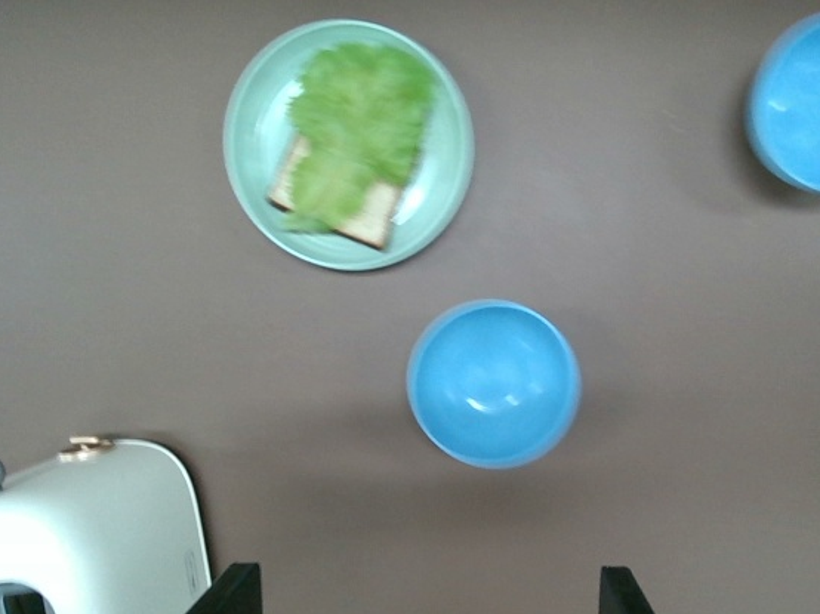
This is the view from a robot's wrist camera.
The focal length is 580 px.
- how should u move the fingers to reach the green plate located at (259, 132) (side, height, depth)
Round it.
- left by 17 cm, up by 23 cm and forward by 34 cm
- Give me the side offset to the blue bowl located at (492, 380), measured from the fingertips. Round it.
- right by 3 cm
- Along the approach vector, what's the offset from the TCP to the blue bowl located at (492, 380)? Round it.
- ~34 cm
